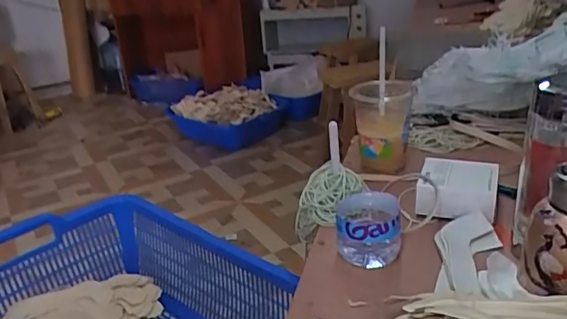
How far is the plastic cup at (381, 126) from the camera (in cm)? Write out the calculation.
Edges: (379, 80), (379, 173)
Real size ~ 13.6 cm
Apparent size = 173 - 80 = 93 px
Focal length ~ 530 px
Depth = focal length * real size / apparent size = 530 * 13.6 / 93 = 77.5 cm
